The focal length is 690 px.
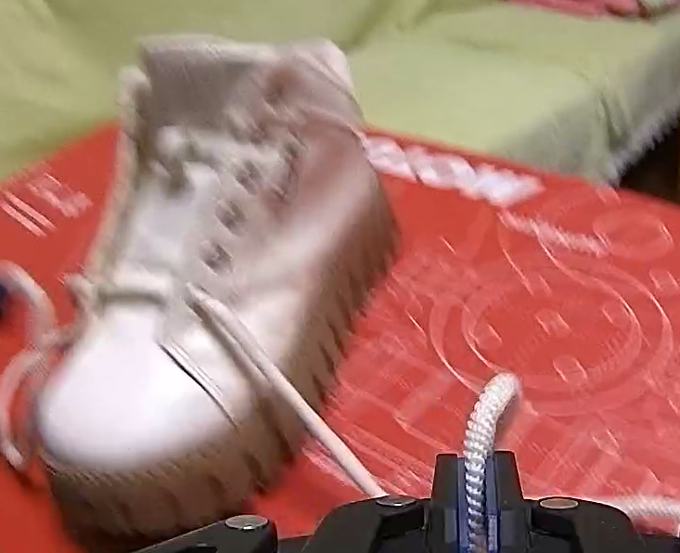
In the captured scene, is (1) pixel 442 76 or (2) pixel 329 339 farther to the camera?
(1) pixel 442 76

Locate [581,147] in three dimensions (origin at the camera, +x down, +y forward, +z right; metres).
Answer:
(-0.263, 1.301, 0.471)

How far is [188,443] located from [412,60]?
4.479 feet

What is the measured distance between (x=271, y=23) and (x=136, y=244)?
1.237m

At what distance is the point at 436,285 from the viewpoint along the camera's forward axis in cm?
36.5

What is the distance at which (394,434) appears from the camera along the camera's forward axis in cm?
28.6

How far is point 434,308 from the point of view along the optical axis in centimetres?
34.9

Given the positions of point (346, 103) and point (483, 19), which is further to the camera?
point (483, 19)

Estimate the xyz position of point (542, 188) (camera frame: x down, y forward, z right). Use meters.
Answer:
(-0.057, 0.429, 0.128)

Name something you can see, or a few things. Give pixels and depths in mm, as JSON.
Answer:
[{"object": "boot", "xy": [221, 279], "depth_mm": 263}]

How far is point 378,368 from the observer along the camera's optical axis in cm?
31.9

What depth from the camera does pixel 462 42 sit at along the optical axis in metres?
1.558

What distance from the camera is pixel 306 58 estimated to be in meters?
0.270

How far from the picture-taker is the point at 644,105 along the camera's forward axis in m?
1.508

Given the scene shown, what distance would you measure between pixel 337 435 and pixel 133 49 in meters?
1.103

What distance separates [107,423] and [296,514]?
81mm

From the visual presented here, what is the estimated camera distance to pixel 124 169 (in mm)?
285

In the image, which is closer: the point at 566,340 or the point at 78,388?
the point at 78,388
